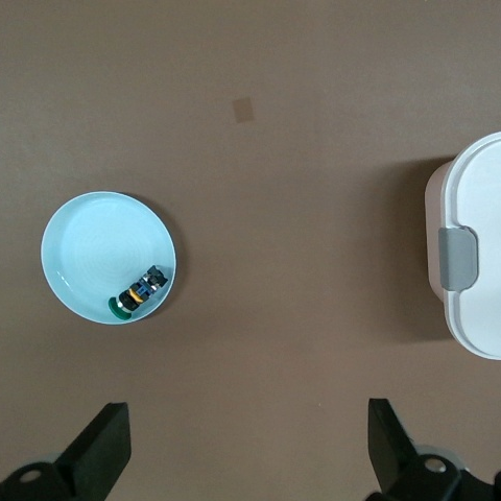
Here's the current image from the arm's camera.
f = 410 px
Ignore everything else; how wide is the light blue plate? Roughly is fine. Approximately 19 centimetres
